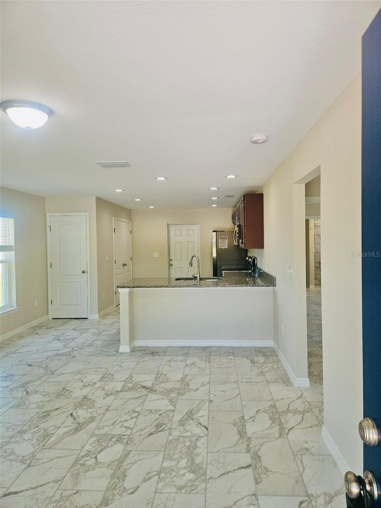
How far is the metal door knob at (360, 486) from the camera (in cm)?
82.6
